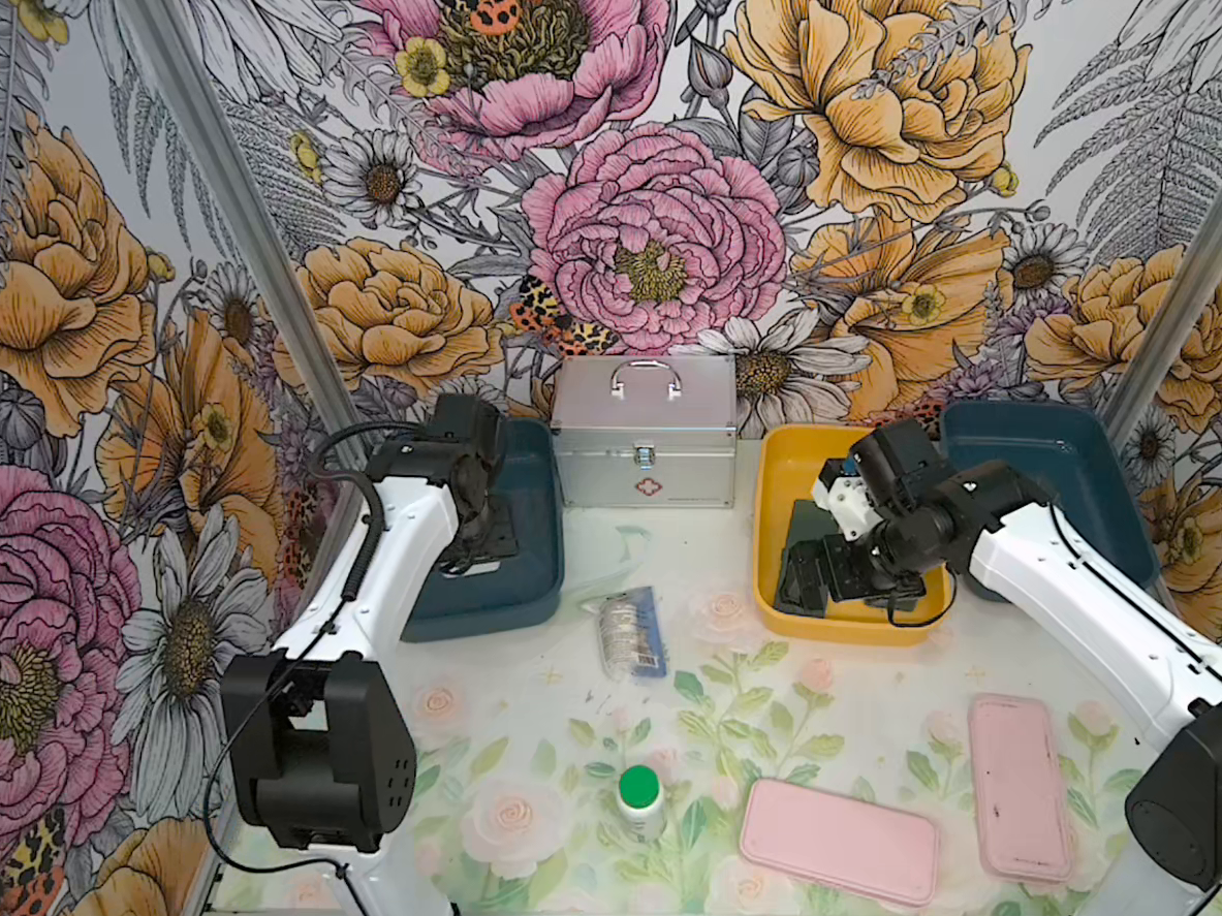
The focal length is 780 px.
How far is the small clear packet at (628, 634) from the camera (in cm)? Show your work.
True span ~ 12.2 cm
Endpoints: (615, 591), (641, 678)
Apparent span = sqrt((641 - 615)**2 + (678 - 591)**2) = 91 px
Depth = focal length * true span / apparent span = 780 * 12.2 / 91 = 104.6 cm
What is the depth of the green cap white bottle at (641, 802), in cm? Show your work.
True span ~ 8.4 cm
Endpoints: (641, 764), (641, 841)
Apparent span = 841 - 764 = 77 px
Depth = focal length * true span / apparent span = 780 * 8.4 / 77 = 85.1 cm
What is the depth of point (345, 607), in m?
0.51
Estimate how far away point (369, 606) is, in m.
0.52
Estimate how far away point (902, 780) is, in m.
0.90
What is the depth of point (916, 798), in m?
0.89
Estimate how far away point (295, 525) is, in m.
1.10
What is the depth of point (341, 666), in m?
0.48
